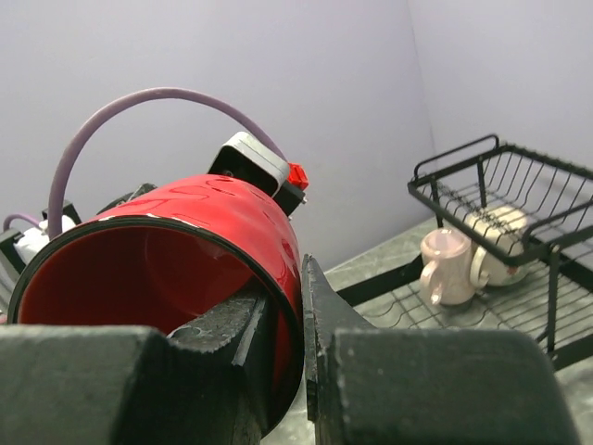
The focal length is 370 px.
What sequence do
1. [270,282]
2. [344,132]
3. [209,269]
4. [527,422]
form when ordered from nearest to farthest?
[527,422]
[270,282]
[209,269]
[344,132]

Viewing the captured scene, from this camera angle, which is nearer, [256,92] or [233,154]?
[233,154]

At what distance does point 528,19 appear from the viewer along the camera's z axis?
1.826 ft

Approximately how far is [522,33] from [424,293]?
45.3cm

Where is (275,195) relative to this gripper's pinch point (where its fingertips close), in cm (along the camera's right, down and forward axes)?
(-1.2, -3.5, 8.2)

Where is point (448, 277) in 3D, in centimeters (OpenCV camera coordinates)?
(25.3, 9.9, 63.2)

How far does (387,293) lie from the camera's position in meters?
0.75

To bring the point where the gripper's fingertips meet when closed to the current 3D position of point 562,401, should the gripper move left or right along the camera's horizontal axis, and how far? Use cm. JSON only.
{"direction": "right", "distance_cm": 2.7}

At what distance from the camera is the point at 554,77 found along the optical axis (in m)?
0.56

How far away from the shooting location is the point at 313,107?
0.81m

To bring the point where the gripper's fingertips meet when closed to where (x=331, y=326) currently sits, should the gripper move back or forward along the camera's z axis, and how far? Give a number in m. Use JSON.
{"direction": "back", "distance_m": 0.071}

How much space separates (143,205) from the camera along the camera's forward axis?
11.6cm

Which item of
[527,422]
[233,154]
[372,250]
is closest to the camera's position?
[527,422]

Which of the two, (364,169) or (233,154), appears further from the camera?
(364,169)

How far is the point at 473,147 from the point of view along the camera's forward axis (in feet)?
2.60

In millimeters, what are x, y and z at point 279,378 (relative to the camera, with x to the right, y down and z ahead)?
(-8, 52, 120)

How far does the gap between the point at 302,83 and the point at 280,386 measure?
0.75 metres

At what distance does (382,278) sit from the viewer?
2.406ft

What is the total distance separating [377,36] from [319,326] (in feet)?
2.81

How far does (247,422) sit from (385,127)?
87.6cm

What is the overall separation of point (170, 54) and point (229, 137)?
19.3 cm

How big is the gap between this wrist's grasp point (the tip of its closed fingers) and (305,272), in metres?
0.03

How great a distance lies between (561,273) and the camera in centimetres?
64.9

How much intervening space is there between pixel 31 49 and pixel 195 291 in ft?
2.30

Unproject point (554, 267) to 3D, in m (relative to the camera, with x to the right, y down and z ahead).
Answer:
(0.296, 0.055, 0.425)

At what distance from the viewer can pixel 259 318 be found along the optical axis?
88mm

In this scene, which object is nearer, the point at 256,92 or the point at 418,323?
the point at 418,323
